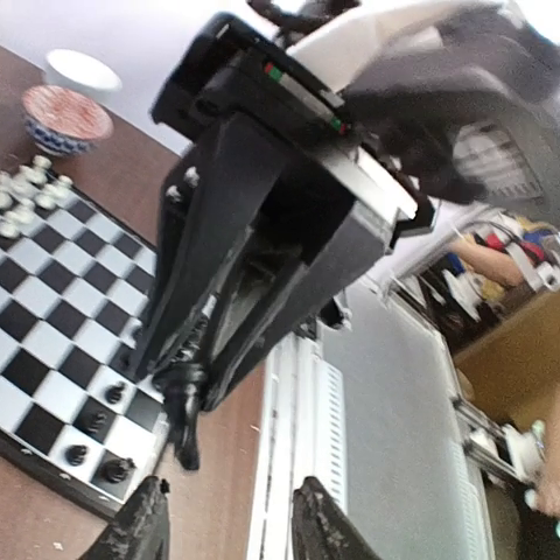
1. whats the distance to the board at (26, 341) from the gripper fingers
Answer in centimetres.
Estimated at 24.2cm.
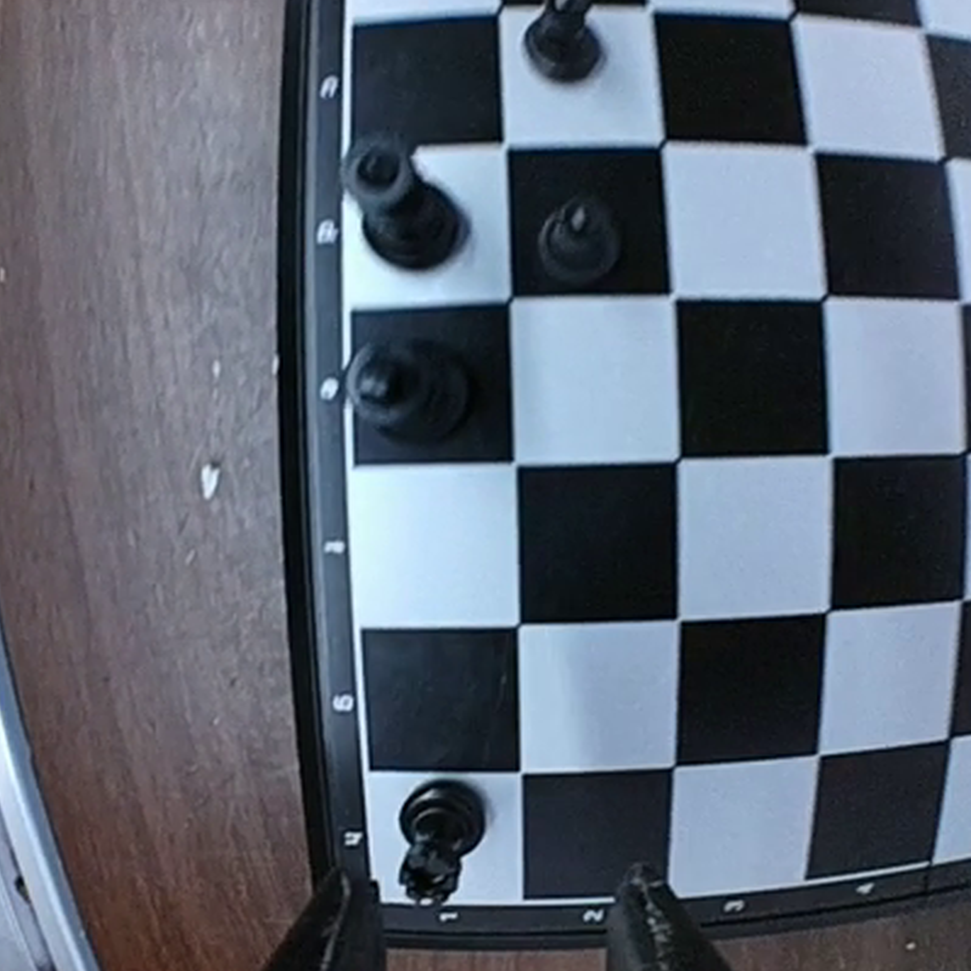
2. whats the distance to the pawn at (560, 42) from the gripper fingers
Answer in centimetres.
Estimated at 14.8cm.
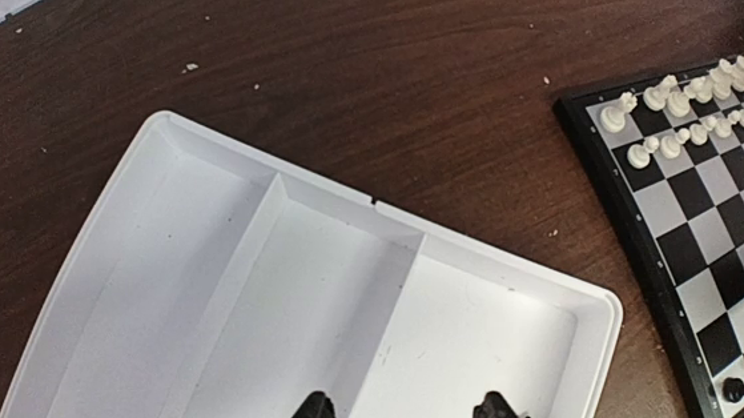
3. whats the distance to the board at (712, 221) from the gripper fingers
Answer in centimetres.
Estimated at 26.0cm.
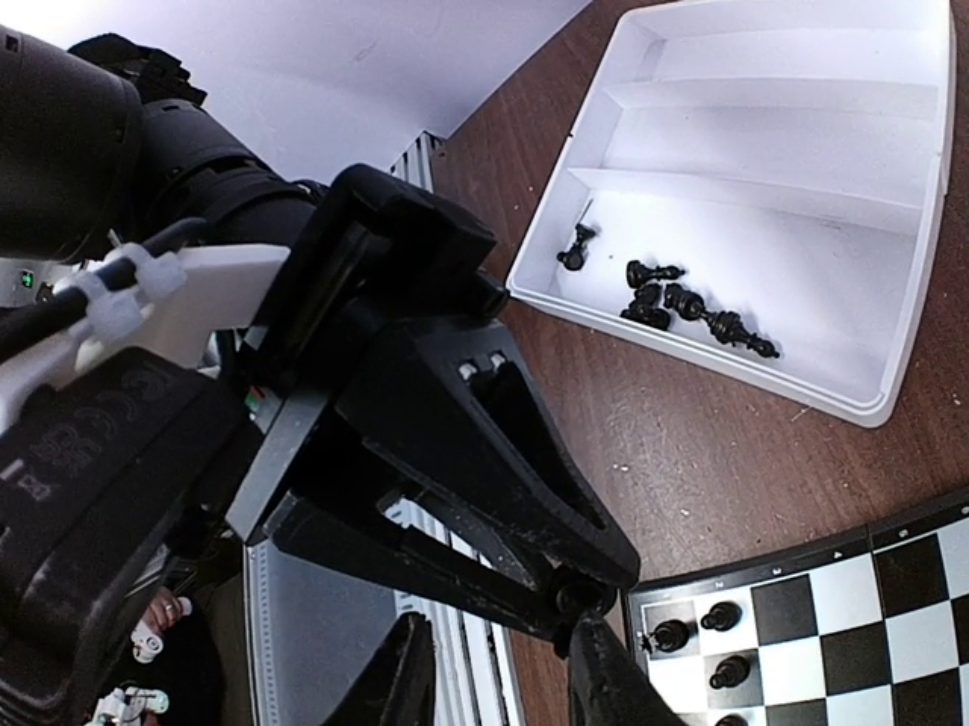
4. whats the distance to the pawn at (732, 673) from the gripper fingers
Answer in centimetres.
Estimated at 18.5cm.
